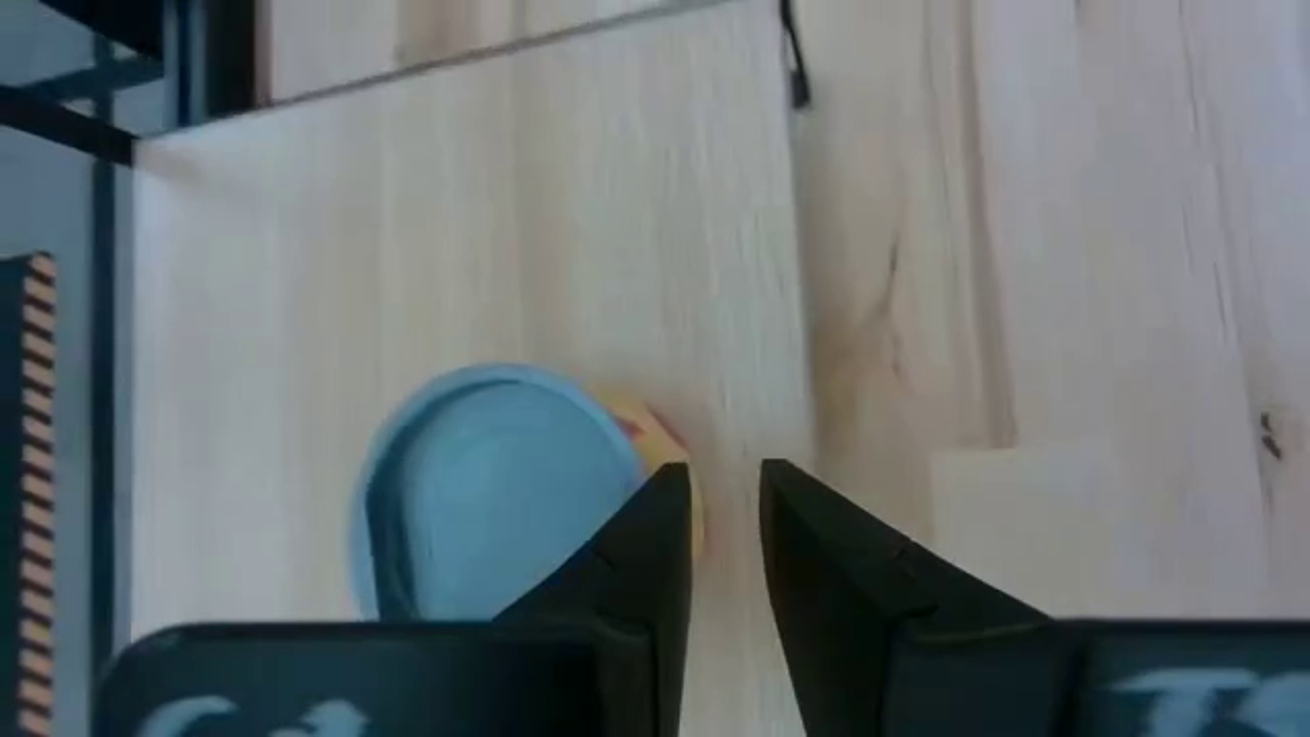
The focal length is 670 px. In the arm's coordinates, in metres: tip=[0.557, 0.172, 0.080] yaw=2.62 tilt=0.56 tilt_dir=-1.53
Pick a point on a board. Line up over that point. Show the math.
Board: at (520, 205)
Going straight down, the gripper lands at: (755, 484)
Offset right in the picture ≈ -0.053 m
Offset up in the picture ≈ 0.065 m
Picture right, in the arm's axes = (cos(yaw), sin(yaw)) = (cos(2.62), sin(2.62)) = (-0.867, 0.498)
Picture up, in the arm's axes = (-sin(yaw), cos(yaw)) = (-0.498, -0.867)
Move = offset right * picture right + offset up * picture up = -0.053 * (-0.867, 0.498) + 0.065 * (-0.498, -0.867) = (0.014, -0.083) m
Target = tip + move = (0.557, 0.172) + (0.014, -0.083) = (0.571, 0.089) m
Distance to move = sqrt(0.014^2 + (-0.083)^2) = 0.084 m
Lined up before the move (within 0.02 m)? 0.084 >= 0.02, so no
